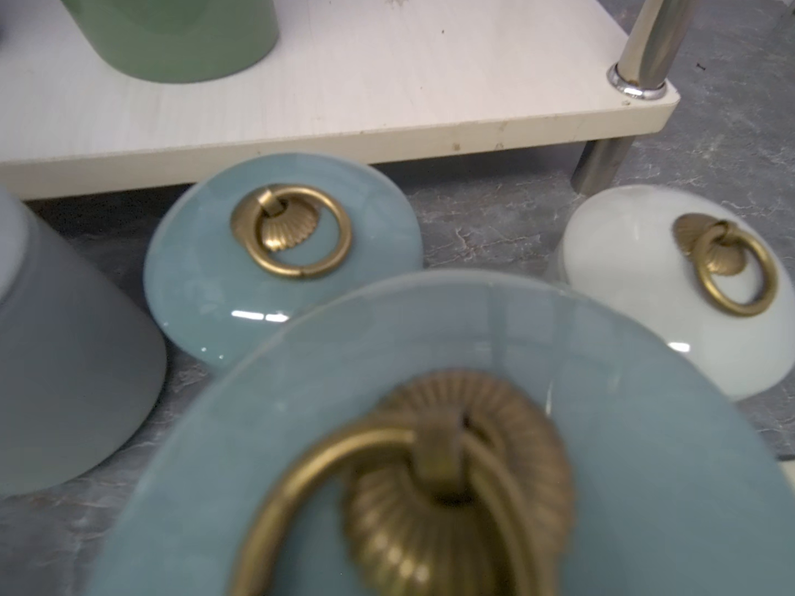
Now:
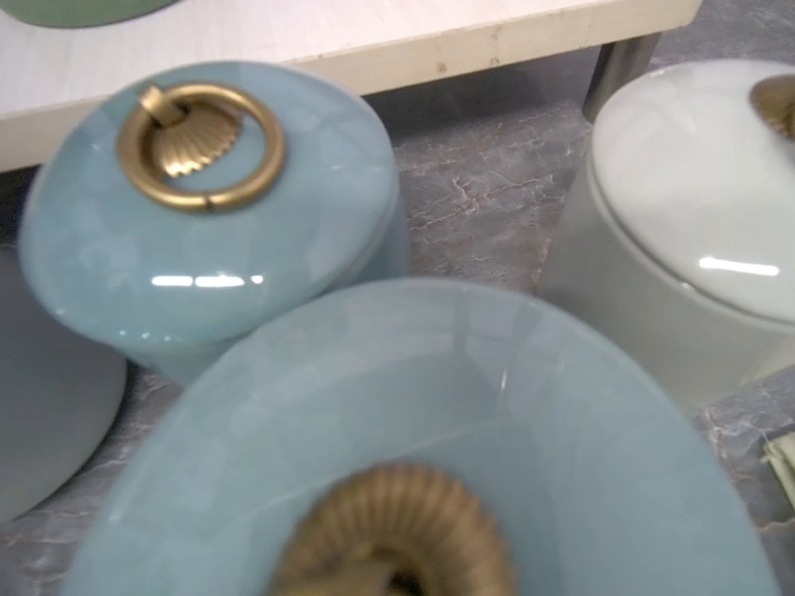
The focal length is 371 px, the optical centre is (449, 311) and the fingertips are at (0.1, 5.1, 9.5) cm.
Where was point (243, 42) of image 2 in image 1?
[300, 112]
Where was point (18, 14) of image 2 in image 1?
[119, 67]
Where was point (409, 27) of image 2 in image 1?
[433, 115]
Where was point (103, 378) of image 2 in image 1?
[152, 366]
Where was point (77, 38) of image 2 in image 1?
[165, 93]
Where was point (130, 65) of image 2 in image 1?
[208, 122]
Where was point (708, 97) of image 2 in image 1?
[652, 215]
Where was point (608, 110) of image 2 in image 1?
[582, 210]
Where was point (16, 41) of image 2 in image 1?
[114, 89]
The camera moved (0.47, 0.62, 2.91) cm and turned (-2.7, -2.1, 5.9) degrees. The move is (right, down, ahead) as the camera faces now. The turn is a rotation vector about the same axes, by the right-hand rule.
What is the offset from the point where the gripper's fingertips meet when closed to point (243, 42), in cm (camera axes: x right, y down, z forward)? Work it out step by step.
In image 1: (300, 112)
Lens distortion: small
Without the rotation = (300, 112) rotated by (2.7, 2.1, -5.9) degrees = (291, 108)
Disparity in y = 108 - 42 = 66 px
Pixels from centre = 108 - 311 = -203 px
Depth = (focal length * move down - pixels from centre * move ahead) / disparity = (371 * 0.62 - (-203) * 2.91) / 66 = (230.02 - (-590.73)) / 66 = 820.75 / 66 = 12.4 cm
Right of the camera: about -6.9 cm
Down from the camera: about -8.4 cm
Offset = (right, down, depth) - fingertips = (-6.9, -8.4, 12.4) - (0.1, 5.1, 9.5) = (-7.0, -13.5, 2.9) cm
Between the fingers? no
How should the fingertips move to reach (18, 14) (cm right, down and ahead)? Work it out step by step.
In image 1: (119, 67)
Lens distortion: small
Without the rotation = (119, 67) rotated by (2.7, 2.1, -5.9) degrees = (109, 85)
Disparity in x = 109 - 18 = 91 px
Pixels from centre = 109 - 449 = -340 px
Depth = (focal length * move right - pixels from centre * move ahead) / disparity = (371 * 0.47 - (-340) * 2.91) / 91 = (174.37 - (-989.4)) / 91 = 1163.77 / 91 = 12.8 cm
Right of the camera: about -15.0 cm
Down from the camera: about -9.6 cm
Offset = (right, down, depth) - fingertips = (-15.0, -9.6, 12.8) - (0.1, 5.1, 9.5) = (-15.1, -14.7, 3.3) cm
Between the fingers? no
